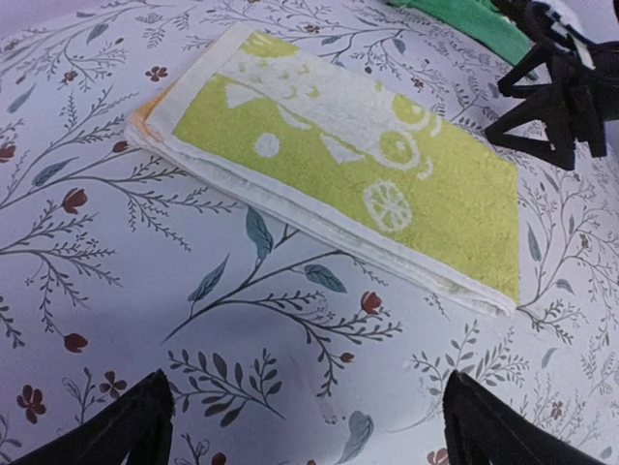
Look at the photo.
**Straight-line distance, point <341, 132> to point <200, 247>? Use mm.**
104 millimetres

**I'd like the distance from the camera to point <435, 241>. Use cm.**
16.5 centimetres

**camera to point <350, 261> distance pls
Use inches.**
6.7 inches

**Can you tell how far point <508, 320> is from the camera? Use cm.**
17.5 centimetres

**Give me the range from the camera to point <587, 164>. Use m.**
0.302 metres

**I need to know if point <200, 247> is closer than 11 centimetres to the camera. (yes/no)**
No

